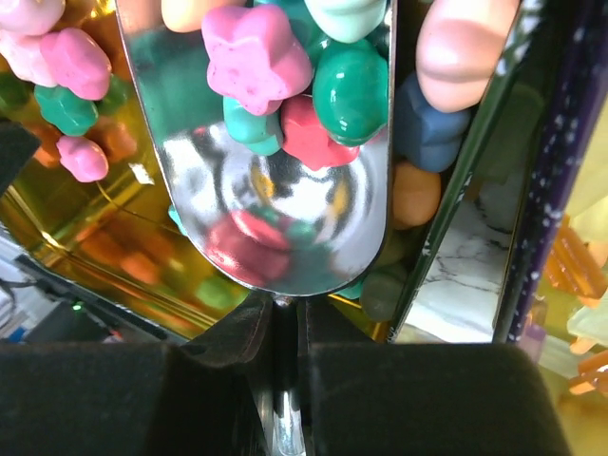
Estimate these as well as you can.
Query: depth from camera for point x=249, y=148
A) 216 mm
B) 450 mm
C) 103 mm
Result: C) 103 mm
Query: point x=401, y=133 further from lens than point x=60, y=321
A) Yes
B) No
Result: B) No
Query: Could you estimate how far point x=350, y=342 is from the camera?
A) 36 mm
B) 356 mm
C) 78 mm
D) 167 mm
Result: C) 78 mm
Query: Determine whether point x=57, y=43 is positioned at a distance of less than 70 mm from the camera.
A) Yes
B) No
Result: B) No
